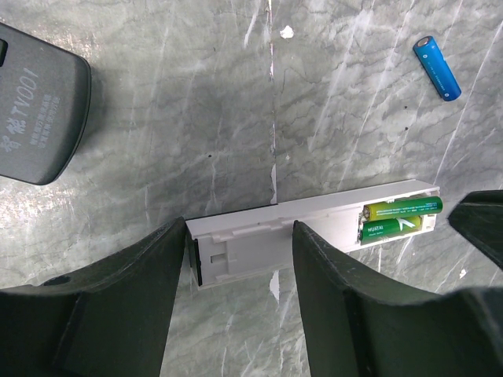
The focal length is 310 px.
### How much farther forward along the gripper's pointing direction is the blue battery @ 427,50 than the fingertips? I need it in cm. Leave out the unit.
9

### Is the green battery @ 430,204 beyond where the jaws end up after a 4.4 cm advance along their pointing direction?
no

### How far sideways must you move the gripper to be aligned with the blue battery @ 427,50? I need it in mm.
right by 103

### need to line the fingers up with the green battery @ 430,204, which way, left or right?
right

